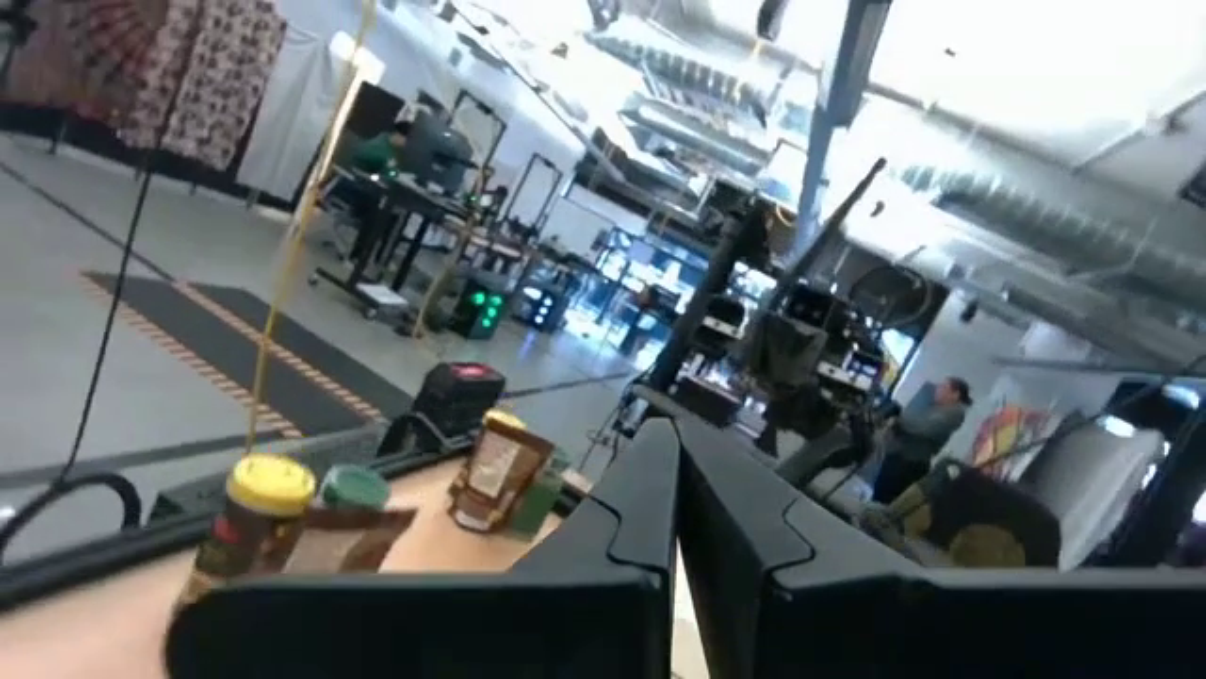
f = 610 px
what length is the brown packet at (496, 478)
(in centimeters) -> approx. 12 cm
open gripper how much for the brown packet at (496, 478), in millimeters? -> approx. 69 mm
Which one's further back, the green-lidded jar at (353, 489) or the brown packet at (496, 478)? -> the brown packet
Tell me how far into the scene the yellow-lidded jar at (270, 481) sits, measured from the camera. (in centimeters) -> approx. 37 cm
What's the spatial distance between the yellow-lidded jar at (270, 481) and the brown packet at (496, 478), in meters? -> approx. 0.30 m
